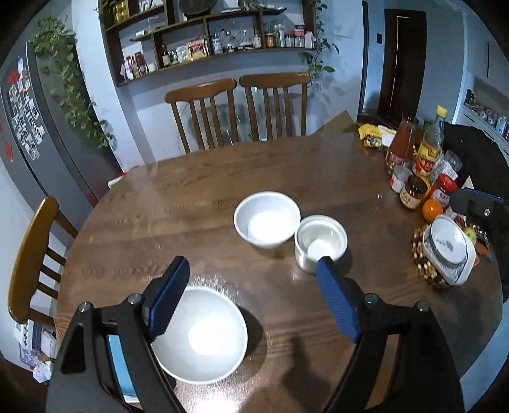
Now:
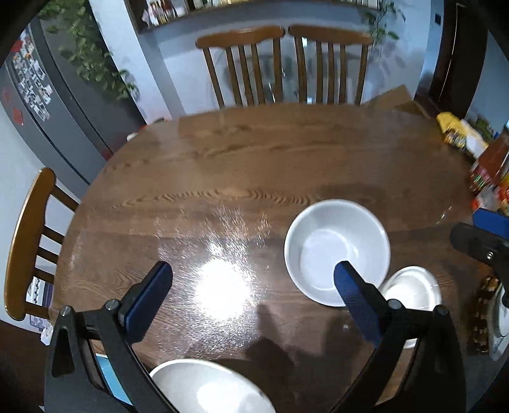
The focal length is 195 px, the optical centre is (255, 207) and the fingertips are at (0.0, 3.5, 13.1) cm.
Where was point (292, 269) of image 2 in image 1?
[242, 233]
